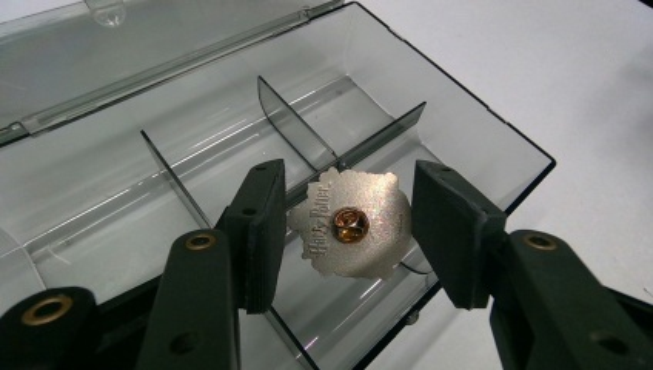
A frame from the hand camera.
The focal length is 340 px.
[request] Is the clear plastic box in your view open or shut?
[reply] Open
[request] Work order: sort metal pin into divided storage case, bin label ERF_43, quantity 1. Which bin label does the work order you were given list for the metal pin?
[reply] ERF_43
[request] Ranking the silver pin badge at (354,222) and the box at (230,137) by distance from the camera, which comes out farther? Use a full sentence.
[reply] Out of the silver pin badge at (354,222) and the box at (230,137), the one further from the camera is the box.
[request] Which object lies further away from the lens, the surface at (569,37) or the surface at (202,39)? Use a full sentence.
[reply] Comparing how far the surface at (569,37) and the surface at (202,39) are from the camera, the farther is the surface at (569,37).
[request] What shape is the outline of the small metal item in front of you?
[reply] Roughly round with a scalloped edge
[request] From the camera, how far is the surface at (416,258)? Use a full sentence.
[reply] The depth of the surface at (416,258) is 15.2 centimeters.
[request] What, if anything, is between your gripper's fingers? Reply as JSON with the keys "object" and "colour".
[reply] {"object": "pin badge", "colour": "silver"}
